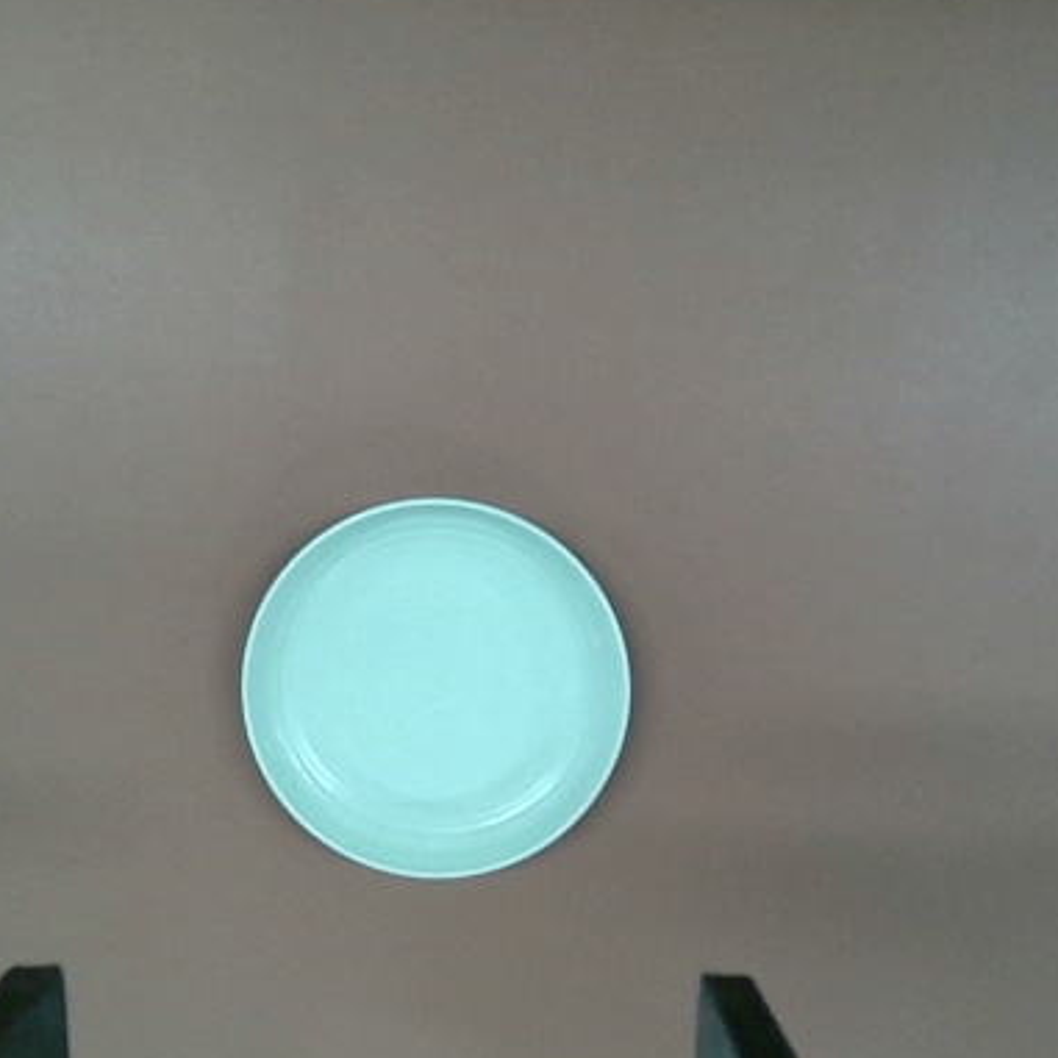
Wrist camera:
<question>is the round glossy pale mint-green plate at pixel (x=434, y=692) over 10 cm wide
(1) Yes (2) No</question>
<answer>(1)</answer>
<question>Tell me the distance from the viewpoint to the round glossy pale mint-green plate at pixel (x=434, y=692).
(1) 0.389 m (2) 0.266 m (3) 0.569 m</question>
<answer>(3)</answer>
